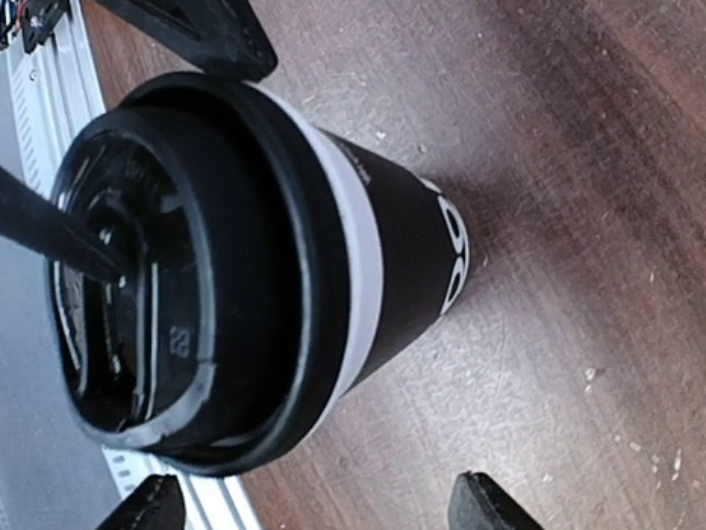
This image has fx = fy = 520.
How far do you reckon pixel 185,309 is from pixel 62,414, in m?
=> My estimate is 0.355 meters.
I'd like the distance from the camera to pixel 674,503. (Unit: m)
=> Approximately 0.151 meters.
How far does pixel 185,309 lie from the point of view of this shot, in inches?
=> Depth: 3.2 inches.
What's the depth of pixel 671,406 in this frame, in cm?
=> Roughly 15.2 centimeters from the viewpoint.
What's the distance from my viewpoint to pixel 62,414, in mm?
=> 352 millimeters, roughly.
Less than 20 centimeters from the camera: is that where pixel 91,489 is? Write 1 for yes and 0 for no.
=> 0
